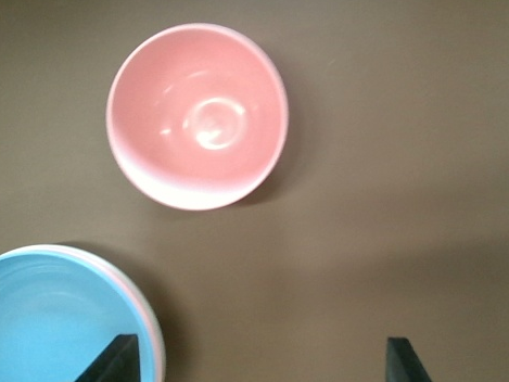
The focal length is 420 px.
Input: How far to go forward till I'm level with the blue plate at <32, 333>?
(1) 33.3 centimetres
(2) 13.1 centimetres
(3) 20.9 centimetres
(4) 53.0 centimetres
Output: (3) 20.9 centimetres
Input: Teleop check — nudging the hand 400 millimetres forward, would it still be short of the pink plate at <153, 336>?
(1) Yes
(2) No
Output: (2) No
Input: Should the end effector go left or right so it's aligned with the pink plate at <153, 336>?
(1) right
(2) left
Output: (2) left
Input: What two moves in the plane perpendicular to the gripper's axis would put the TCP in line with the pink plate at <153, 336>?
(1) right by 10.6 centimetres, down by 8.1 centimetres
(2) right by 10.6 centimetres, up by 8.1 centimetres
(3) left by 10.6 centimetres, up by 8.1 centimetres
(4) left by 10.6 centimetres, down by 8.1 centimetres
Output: (4) left by 10.6 centimetres, down by 8.1 centimetres
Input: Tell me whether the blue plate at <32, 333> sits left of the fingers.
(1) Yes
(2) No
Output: (1) Yes
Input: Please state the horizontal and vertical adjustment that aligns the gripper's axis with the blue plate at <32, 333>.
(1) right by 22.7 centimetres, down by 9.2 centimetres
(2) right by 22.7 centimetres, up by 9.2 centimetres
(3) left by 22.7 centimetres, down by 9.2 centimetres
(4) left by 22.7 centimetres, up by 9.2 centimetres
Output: (3) left by 22.7 centimetres, down by 9.2 centimetres
